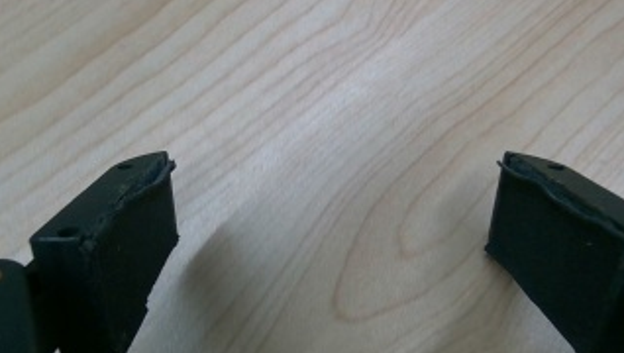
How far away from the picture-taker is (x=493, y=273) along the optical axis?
101 millimetres

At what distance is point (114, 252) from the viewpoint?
69 mm

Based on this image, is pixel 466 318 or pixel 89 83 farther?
pixel 89 83

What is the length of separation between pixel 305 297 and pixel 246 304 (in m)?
0.014

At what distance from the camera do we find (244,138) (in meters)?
0.122

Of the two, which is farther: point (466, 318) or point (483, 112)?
point (483, 112)

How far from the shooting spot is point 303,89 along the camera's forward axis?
127mm

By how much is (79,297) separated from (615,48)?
14.9 cm

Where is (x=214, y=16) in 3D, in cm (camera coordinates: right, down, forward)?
(-3.2, -5.3, 14.2)

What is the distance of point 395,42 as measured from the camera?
0.434 feet

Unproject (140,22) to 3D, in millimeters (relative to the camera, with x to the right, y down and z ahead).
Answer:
(-58, -52, 144)

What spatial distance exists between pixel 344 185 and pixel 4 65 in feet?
0.396

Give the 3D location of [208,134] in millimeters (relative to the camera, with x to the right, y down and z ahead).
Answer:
(-30, -12, 123)

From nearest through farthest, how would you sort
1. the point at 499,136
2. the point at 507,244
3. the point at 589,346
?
the point at 589,346 < the point at 507,244 < the point at 499,136

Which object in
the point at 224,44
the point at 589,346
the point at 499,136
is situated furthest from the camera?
the point at 224,44

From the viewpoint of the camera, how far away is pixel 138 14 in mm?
145

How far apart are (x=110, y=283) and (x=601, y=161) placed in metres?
0.118

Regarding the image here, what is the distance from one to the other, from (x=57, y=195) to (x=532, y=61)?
141mm

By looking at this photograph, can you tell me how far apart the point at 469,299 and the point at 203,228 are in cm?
6.8

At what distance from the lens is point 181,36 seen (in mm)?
140

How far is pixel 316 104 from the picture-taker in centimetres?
12.5

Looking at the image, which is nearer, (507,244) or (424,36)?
(507,244)

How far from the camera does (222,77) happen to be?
131mm
